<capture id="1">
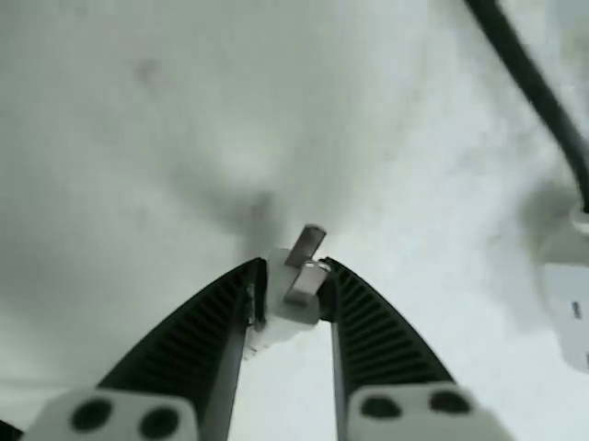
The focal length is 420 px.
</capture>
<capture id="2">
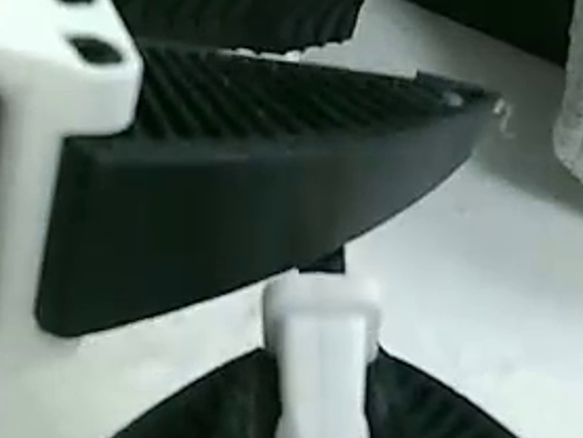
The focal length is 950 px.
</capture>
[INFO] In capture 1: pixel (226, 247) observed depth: 146 millimetres
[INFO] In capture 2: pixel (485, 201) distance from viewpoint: 398 millimetres
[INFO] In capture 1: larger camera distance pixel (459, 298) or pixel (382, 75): Pixel (459, 298)
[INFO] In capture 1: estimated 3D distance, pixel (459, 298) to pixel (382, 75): 88 millimetres
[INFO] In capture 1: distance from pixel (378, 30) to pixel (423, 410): 92 millimetres
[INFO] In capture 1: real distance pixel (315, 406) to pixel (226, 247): 94 millimetres
